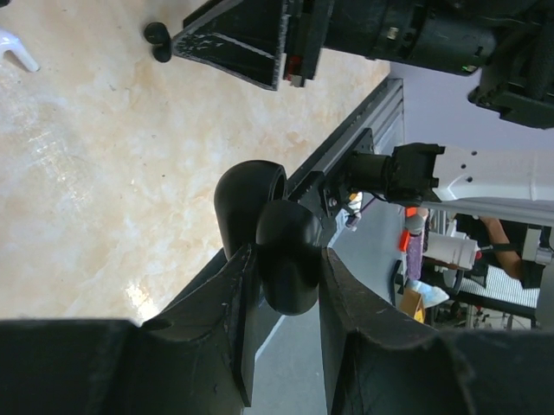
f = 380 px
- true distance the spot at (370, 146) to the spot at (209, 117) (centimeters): 40
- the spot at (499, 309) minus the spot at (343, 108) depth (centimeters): 351
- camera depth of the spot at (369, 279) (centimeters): 80
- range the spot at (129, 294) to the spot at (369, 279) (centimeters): 61
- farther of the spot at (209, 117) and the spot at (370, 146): spot at (370, 146)
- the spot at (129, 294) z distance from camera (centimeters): 29
